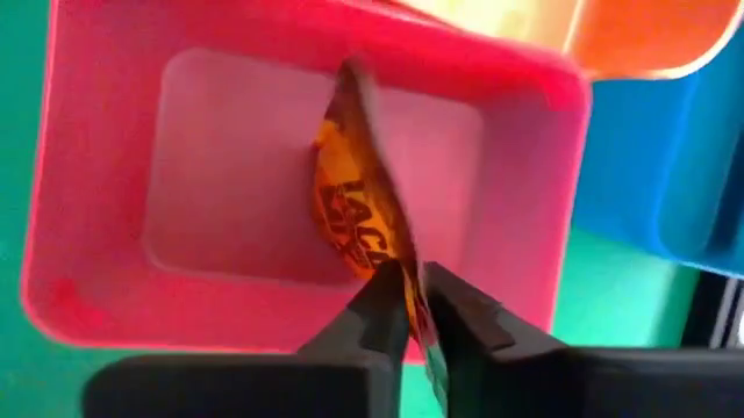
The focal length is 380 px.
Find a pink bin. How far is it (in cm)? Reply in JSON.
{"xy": [181, 261], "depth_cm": 18.2}
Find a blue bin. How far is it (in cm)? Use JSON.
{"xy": [652, 173], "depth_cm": 16.6}
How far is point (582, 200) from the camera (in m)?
0.208
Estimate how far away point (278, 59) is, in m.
0.178
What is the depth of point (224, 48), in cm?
17.2
